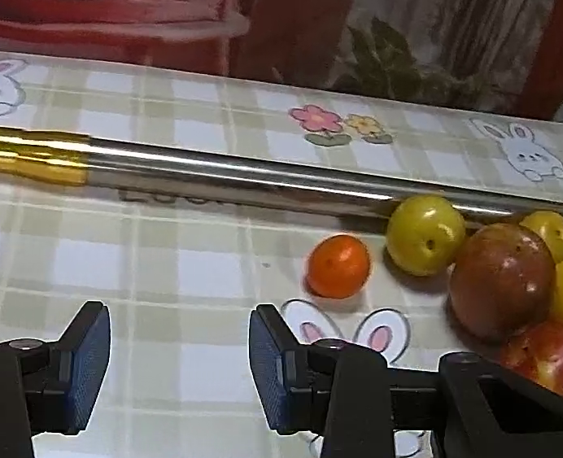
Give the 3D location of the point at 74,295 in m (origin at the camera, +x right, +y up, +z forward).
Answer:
(-0.103, -0.035, 0.293)

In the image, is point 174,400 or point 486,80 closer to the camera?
point 174,400

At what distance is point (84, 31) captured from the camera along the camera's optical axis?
1.961 feet

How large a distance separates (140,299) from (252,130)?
17.8cm

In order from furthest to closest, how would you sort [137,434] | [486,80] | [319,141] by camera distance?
[486,80]
[319,141]
[137,434]

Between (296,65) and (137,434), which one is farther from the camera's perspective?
(296,65)

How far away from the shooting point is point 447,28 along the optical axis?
71.0 cm

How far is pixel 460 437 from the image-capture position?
81 mm

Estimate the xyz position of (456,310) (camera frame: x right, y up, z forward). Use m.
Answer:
(0.101, -0.047, 0.339)

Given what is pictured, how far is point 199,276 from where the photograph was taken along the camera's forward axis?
0.326 metres

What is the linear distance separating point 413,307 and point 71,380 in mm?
274

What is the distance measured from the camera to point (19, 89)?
0.402 m

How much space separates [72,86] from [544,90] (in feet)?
2.182

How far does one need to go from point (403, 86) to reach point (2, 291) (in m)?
0.602

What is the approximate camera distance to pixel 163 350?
287 mm

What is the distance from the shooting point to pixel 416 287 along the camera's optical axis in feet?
1.192

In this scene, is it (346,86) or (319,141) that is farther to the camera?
(346,86)

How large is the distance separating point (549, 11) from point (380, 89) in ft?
0.856

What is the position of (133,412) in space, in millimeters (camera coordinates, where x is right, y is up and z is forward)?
(-64, -83, 258)

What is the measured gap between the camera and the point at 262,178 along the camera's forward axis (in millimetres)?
362

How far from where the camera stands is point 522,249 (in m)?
0.325

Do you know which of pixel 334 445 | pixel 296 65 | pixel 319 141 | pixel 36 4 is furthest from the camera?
pixel 296 65

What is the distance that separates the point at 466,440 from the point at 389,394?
0.054 ft
